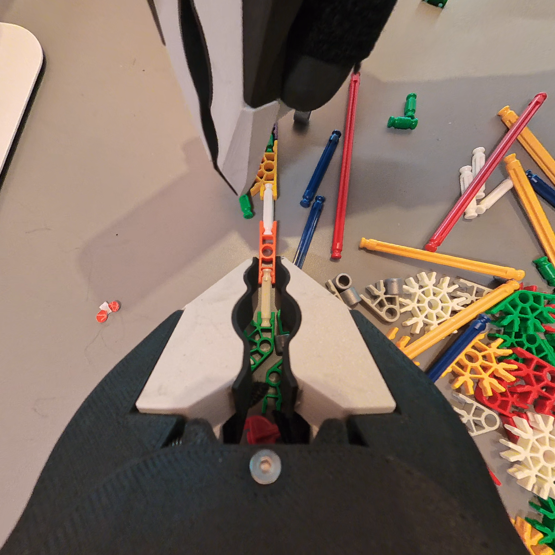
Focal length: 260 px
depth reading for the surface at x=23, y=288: 5.7 inches
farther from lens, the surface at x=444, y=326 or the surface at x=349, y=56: the surface at x=444, y=326
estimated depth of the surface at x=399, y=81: 7.3 inches
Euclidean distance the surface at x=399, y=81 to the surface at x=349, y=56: 5.4 inches
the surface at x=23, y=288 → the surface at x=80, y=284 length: 1.3 inches
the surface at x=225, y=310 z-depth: 3.7 inches
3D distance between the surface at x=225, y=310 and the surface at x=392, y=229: 4.8 inches
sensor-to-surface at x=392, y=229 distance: 6.4 inches
